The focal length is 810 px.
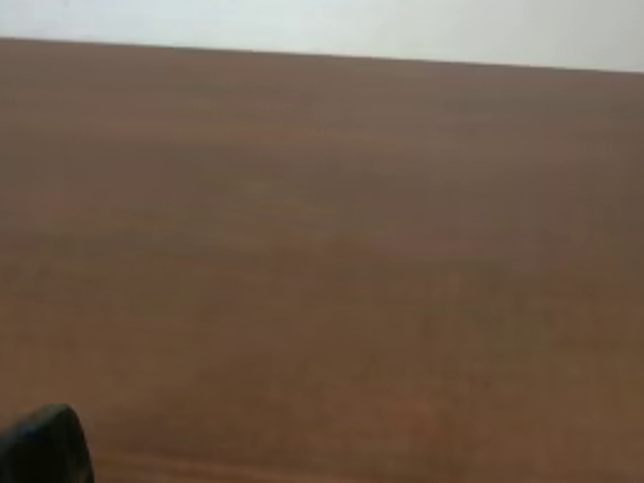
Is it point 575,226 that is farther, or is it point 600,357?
point 575,226

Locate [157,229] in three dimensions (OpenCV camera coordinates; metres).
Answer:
(-0.086, -0.008, 0.462)

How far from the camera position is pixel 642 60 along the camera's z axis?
0.588 metres

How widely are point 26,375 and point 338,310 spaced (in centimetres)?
13.3

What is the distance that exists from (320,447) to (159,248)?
0.541ft

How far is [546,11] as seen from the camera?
0.585 metres

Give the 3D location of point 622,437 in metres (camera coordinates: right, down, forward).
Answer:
(0.119, 0.078, 0.311)

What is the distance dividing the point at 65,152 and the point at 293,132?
141 millimetres

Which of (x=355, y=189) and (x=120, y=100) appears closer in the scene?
(x=355, y=189)

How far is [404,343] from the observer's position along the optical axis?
14.50 inches

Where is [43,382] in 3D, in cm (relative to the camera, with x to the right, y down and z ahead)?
(-11.3, 5.8, 37.1)

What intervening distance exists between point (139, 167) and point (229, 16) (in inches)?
7.31

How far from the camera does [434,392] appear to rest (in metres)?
0.342

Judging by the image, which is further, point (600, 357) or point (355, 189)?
point (355, 189)

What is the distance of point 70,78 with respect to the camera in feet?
2.088

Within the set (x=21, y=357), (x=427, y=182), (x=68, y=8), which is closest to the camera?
(x=21, y=357)

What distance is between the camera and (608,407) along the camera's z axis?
325 mm

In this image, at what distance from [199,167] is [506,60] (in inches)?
10.15

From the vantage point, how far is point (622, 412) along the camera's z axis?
321mm

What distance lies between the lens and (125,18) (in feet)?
2.184

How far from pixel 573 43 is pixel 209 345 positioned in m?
0.379

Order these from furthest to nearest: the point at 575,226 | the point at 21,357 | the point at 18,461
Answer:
1. the point at 575,226
2. the point at 21,357
3. the point at 18,461

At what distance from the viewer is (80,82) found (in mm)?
631
